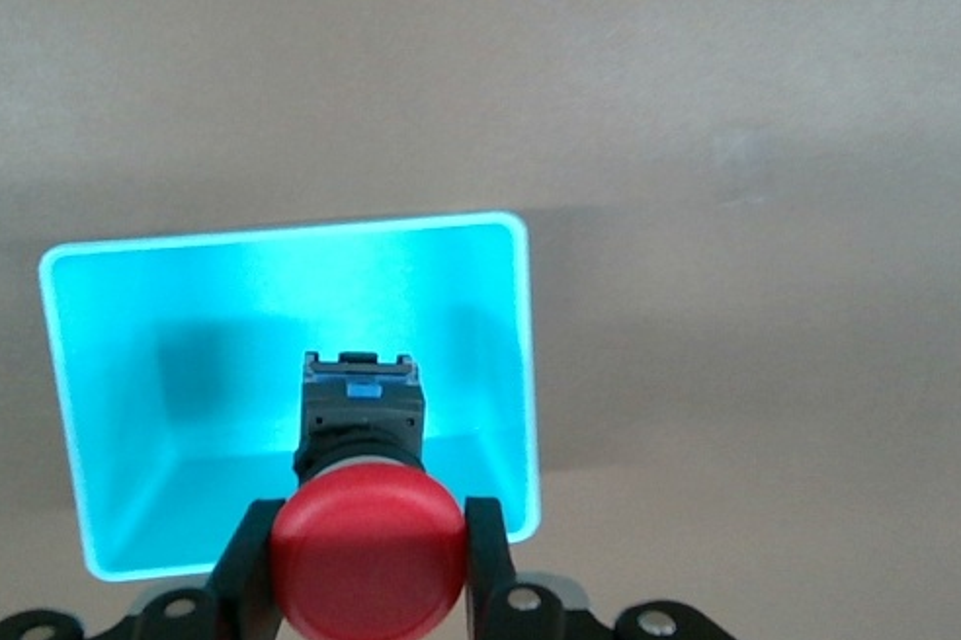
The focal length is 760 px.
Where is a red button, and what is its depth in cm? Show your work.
Location: (366, 549)
Edges: (270, 559), (463, 559)
Span in the image = 463 - 270 = 193 px
Physical span ≈ 3.6 cm
Distance from the camera = focal length * physical span / span in the image = 760 * 3.6 / 193 = 14.2 cm
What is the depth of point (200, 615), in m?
0.114
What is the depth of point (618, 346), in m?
0.307
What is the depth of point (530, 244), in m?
0.297
